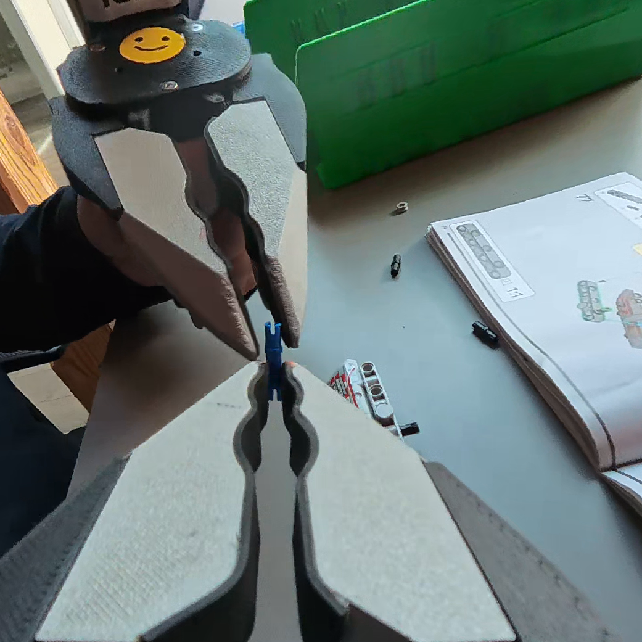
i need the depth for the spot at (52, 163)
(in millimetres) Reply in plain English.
It's roughly 3364 millimeters from the lens.
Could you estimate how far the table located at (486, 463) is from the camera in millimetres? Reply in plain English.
Roughly 208 millimeters from the viewpoint.
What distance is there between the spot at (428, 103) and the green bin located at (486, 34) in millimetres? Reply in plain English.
Just about 51 millimeters.
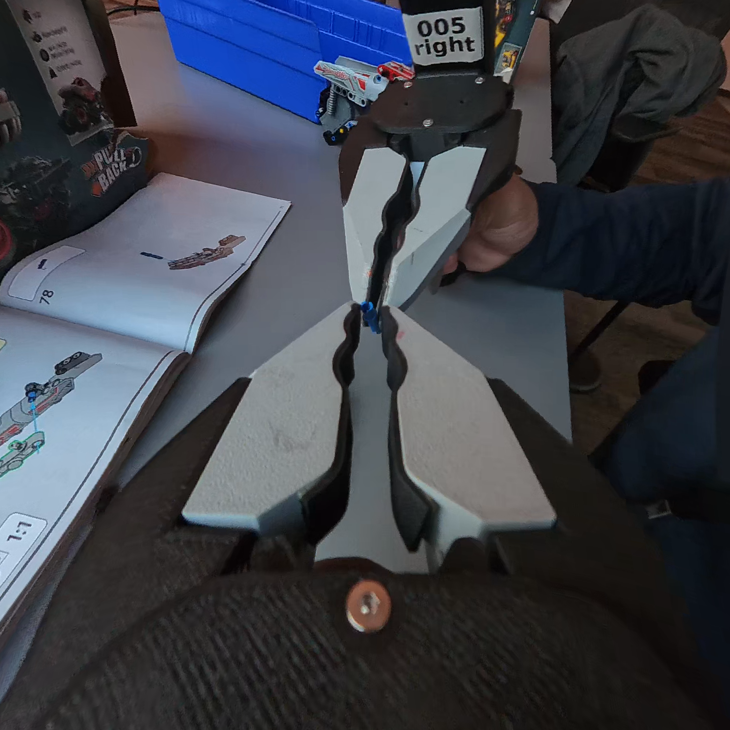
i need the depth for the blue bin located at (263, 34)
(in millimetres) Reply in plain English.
It's roughly 417 millimeters from the lens.
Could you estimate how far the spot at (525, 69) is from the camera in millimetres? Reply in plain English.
Roughly 784 millimeters from the viewpoint.
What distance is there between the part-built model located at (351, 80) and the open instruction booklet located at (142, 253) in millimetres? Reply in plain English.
Just about 277 millimeters.
